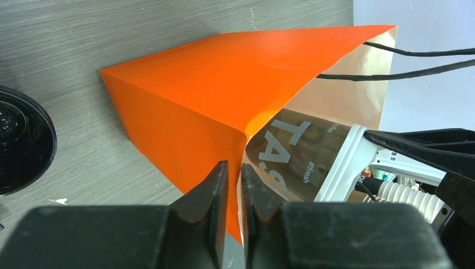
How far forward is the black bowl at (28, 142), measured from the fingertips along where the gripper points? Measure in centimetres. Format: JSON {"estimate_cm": 7.6}
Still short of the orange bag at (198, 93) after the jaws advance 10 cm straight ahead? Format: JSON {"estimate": false}
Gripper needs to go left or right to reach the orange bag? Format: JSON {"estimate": "left"}
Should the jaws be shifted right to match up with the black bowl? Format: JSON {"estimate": false}
